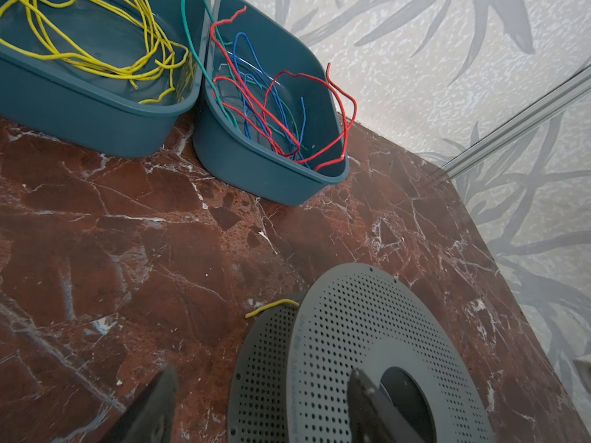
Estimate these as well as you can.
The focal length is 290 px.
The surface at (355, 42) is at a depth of 49 centimeters.
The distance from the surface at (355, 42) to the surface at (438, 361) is 46 centimeters.
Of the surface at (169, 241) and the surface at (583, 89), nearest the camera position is the surface at (169, 241).
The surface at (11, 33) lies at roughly 20 centimeters from the camera.
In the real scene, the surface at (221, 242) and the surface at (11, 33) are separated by 23 centimeters, point to point.
